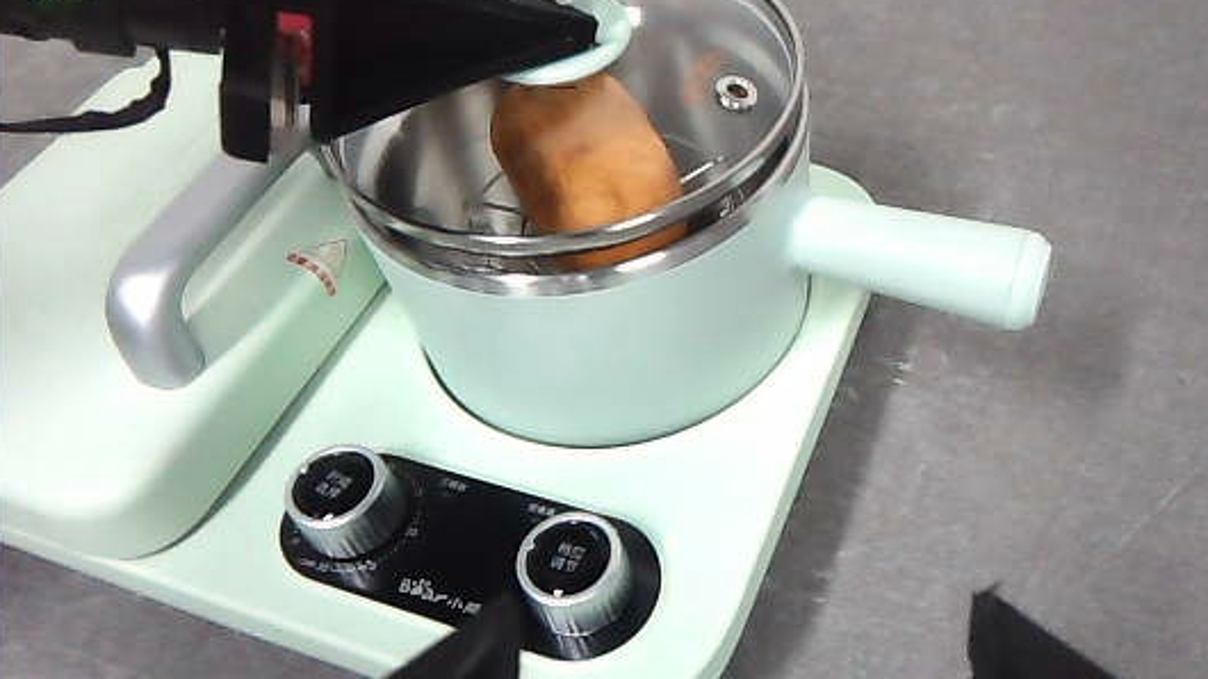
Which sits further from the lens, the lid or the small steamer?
the lid
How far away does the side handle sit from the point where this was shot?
around 32.5 cm
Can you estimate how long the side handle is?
around 8.3 cm
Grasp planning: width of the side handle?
around 2.9 cm
